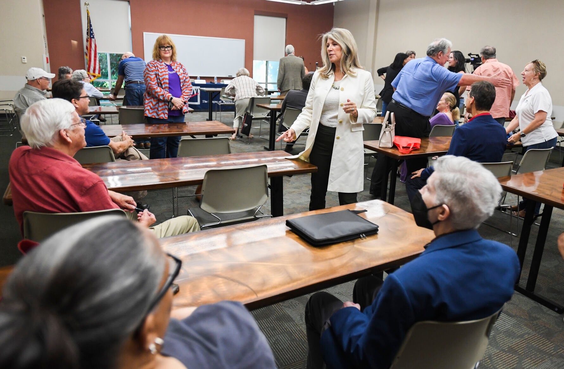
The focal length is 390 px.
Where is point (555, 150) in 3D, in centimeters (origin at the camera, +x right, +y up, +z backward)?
(494, 61, -700)

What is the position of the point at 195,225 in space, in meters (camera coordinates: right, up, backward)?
(-0.53, -0.25, -2.38)

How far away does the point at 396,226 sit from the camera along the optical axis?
1775 mm

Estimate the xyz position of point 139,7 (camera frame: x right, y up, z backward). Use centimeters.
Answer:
(-383, 477, -1045)

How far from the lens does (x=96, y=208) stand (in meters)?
1.71

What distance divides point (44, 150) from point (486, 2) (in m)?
9.15

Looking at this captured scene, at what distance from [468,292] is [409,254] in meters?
0.48

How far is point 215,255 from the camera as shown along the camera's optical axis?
142 centimetres

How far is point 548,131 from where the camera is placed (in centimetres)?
397

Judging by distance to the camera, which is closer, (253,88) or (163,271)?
(163,271)

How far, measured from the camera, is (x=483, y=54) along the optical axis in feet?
18.6

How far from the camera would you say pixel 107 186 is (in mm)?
2139

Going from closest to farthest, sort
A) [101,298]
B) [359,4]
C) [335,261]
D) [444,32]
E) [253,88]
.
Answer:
[101,298], [335,261], [253,88], [444,32], [359,4]

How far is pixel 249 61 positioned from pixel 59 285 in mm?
12287

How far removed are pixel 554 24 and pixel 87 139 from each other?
792cm

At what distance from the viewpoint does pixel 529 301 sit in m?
2.49

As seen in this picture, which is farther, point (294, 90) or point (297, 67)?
point (297, 67)

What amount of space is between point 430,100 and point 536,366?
247 centimetres

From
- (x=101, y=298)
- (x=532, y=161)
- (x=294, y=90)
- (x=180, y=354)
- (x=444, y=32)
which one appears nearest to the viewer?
(x=101, y=298)

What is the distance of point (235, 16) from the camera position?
11562 millimetres

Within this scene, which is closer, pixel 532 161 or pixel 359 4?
pixel 532 161

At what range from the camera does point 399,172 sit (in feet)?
17.3

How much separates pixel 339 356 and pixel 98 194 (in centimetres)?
120
